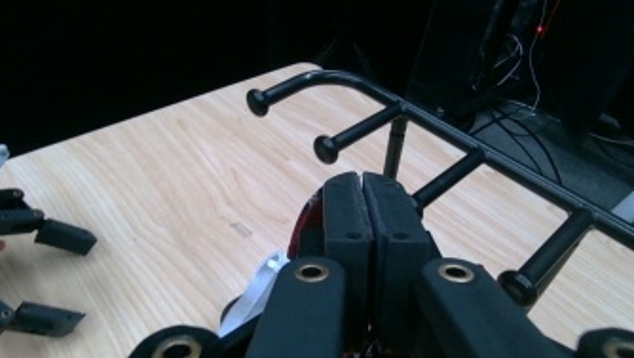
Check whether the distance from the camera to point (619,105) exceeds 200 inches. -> no
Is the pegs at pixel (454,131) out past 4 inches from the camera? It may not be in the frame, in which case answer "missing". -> yes
